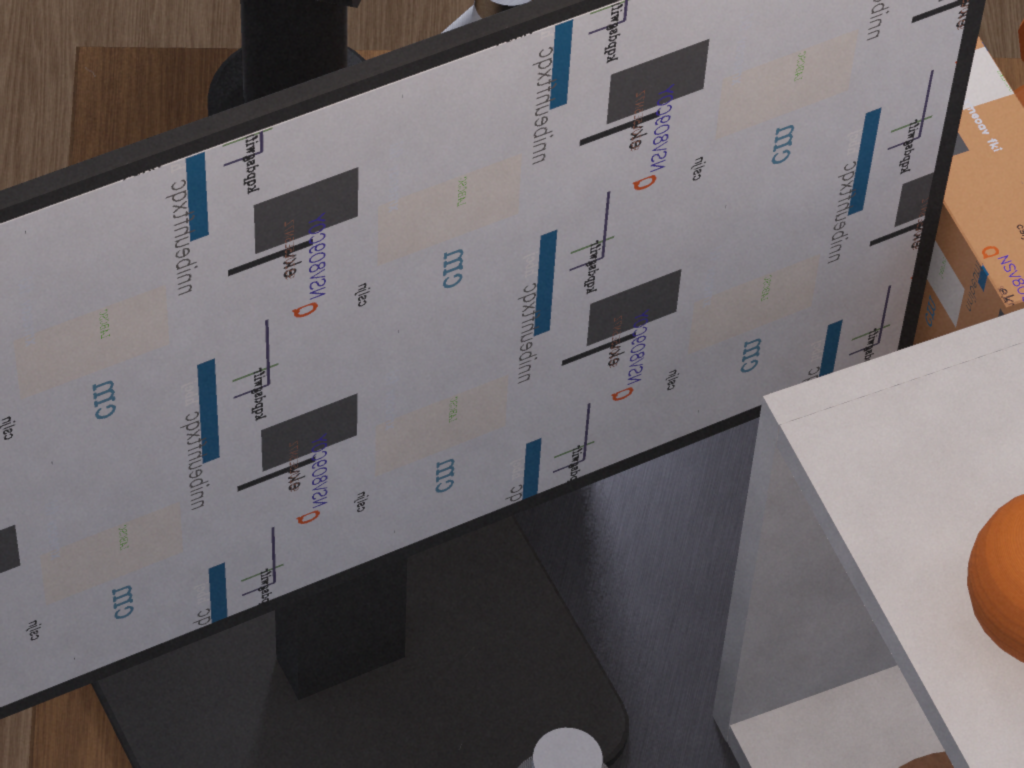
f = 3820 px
Tell me how far into the scene point (442, 362) sits, measured from the camera. Measure in m. Roughly is fine. -> 1.6 metres
Tell me how far into the scene point (254, 440) sits, measured from the camera. Measure in m. Roughly is fine. -> 1.6 metres
Tell me how far into the scene point (778, 567) sits, measured from the camera. Measure in m. Roughly is fine. -> 1.7 metres
Tell me how far into the scene point (594, 541) sits, measured from the camera. Measure in m. Roughly is fine. -> 1.8 metres
Tell me how far into the scene point (408, 630) sits, measured from the camera. Measure in m. Roughly is fine. -> 1.8 metres
Tell me how far into the scene point (233, 756) sits, measured from the camera. Measure in m. Roughly is fine. -> 1.8 metres
